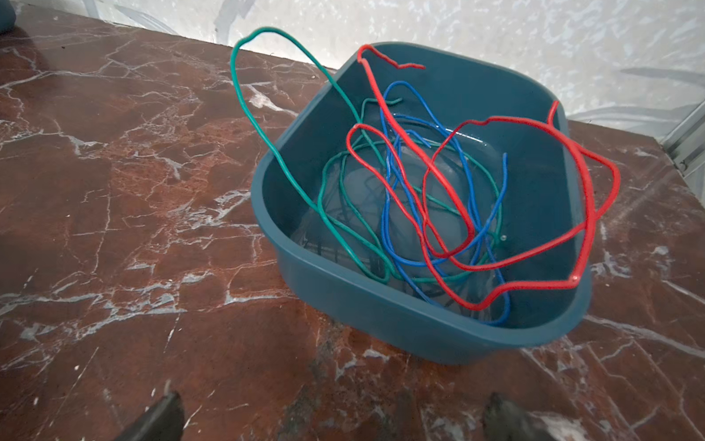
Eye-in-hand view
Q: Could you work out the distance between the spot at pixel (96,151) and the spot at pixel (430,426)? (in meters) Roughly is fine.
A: Approximately 0.31 meters.
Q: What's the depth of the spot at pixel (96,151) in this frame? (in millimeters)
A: Approximately 238 millimeters.
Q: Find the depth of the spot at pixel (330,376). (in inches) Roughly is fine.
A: Approximately 6 inches.
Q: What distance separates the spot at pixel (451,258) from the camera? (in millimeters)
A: Approximately 195 millimeters.
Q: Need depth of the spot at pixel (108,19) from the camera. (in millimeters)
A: Approximately 428 millimeters.
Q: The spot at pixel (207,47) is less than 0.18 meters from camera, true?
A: No.
